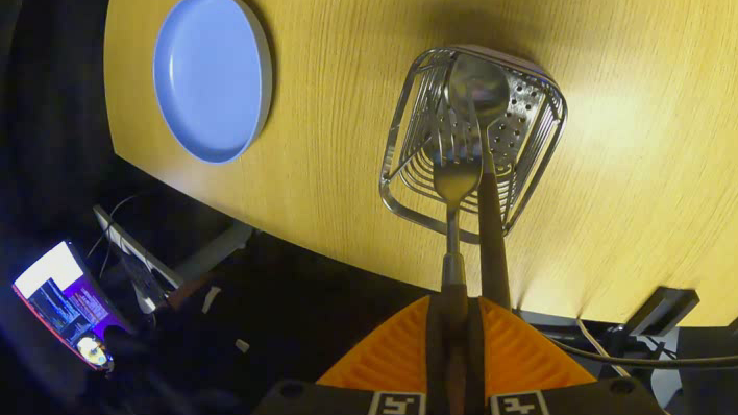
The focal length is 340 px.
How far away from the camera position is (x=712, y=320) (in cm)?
22.4

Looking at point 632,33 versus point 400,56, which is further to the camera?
point 400,56

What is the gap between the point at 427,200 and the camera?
0.303m

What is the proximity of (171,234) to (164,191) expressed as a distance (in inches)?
8.25

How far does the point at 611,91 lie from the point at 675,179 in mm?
101

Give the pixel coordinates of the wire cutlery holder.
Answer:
(409, 129)

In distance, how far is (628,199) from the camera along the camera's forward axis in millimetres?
215

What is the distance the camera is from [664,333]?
0.808 ft

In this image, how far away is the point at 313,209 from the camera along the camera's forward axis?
0.379m

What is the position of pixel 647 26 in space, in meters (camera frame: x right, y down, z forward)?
(0.181, -0.140, 0.140)

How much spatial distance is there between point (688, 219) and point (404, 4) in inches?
12.37

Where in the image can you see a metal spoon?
[480,89]

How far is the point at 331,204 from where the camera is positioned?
36.2cm

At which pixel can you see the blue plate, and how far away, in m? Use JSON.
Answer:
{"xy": [211, 74], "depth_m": 0.336}

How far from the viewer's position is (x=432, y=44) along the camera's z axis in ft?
0.741

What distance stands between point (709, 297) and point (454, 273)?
329 mm

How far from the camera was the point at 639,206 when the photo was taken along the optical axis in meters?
0.213

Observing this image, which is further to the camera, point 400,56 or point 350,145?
point 350,145

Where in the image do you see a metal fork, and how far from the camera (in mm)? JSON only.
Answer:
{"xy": [454, 178], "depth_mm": 172}

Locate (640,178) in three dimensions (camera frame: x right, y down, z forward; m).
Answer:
(0.206, -0.020, 0.201)

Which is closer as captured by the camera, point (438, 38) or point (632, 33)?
point (632, 33)
